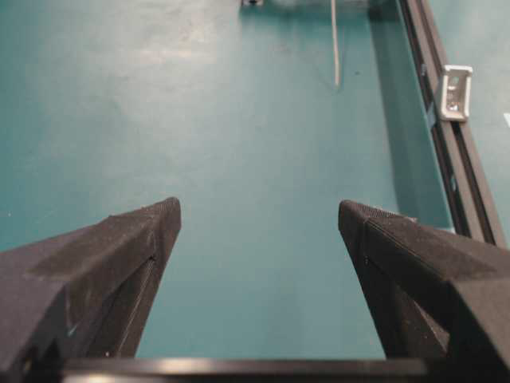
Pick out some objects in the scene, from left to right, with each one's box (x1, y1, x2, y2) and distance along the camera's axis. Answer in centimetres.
black metal rail: [399, 0, 506, 247]; 32.6 cm
silver metal bracket: [436, 65, 473, 121]; 37.1 cm

